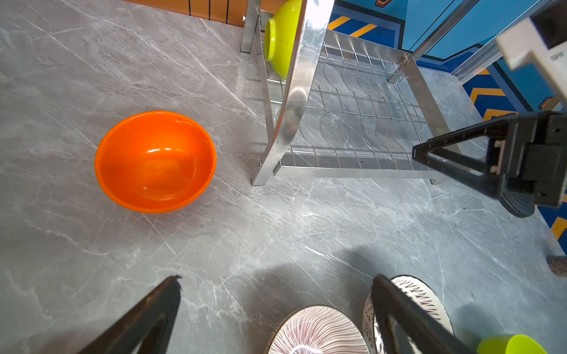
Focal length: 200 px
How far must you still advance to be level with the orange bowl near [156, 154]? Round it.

Approx. 6 in.

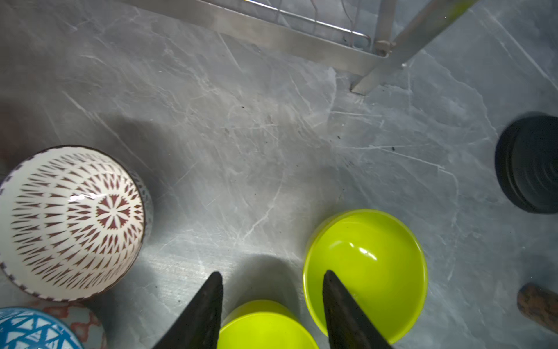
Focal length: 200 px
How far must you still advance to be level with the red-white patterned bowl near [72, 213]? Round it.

Approx. 4 in.

